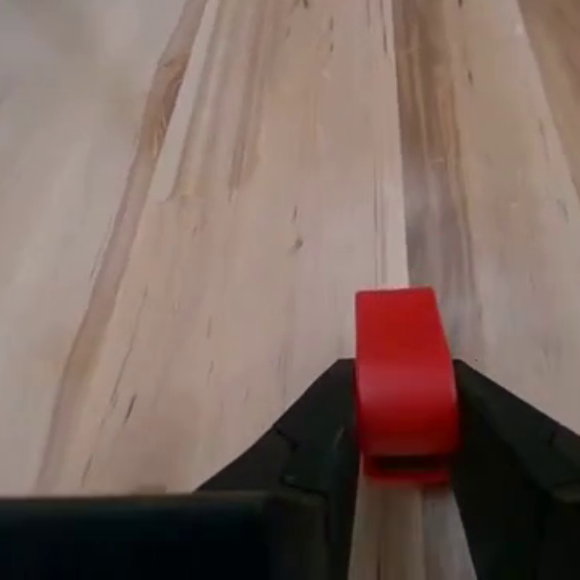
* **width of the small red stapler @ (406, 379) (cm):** 1.7
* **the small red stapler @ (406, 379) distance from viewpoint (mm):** 89
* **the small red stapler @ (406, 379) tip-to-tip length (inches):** 1.5
